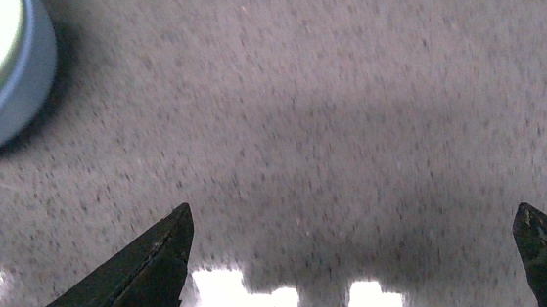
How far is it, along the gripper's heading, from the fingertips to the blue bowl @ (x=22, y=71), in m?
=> Roughly 0.098 m.
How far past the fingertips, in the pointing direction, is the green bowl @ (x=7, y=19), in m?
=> About 0.108 m.
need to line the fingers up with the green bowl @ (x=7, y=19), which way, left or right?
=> The green bowl @ (x=7, y=19)? left.
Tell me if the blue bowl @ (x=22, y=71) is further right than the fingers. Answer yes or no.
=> No
